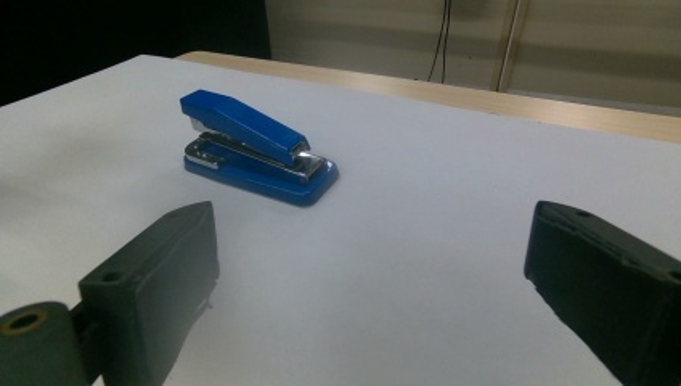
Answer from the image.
how wide the blue stapler at (249, 151) is (centimeters)? Answer in a sentence.
The real-world width of the blue stapler at (249, 151) is close to 5.8 centimeters.
How far does the blue stapler at (249, 151) lie from the point of view of this shot (centimeters)? Answer in a sentence.
As far as I can tell, the blue stapler at (249, 151) is 27.1 centimeters from the camera.
